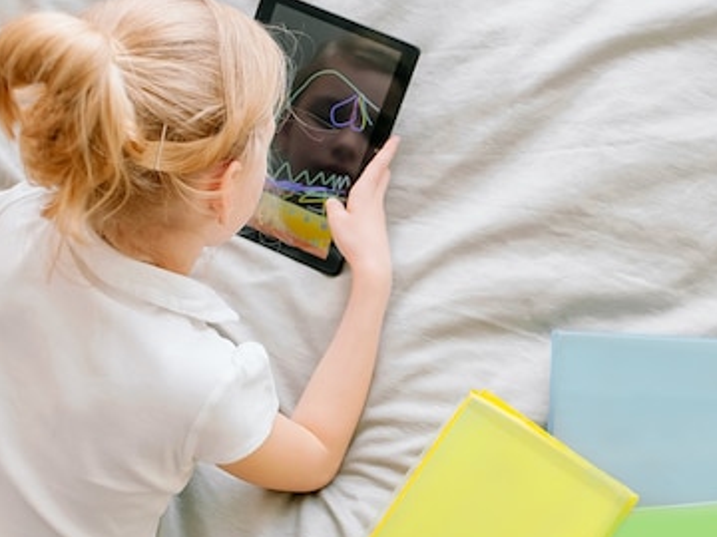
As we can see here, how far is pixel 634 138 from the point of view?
99 centimetres

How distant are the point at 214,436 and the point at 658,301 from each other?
373mm

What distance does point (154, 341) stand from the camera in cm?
83

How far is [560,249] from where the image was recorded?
0.99 metres

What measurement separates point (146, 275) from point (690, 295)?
1.42 feet

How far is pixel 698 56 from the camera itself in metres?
1.00

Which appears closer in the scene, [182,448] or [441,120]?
[182,448]

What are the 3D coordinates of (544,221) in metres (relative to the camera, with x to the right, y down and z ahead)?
(0.16, -0.04, 0.99)

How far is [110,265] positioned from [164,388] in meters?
0.09

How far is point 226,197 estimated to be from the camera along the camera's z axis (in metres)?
0.82

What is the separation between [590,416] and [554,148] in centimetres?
23

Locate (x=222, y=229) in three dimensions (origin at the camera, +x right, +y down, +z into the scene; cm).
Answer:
(-10, -3, 86)

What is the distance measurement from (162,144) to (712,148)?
0.47 meters

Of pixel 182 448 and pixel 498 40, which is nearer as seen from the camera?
pixel 182 448

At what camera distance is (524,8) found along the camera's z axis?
1.05 meters

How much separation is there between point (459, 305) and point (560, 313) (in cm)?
8

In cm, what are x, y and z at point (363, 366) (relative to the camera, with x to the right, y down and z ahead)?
(0, 8, 98)

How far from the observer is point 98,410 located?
0.83 metres

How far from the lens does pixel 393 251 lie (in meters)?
1.03

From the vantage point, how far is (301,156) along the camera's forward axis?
1.07 m
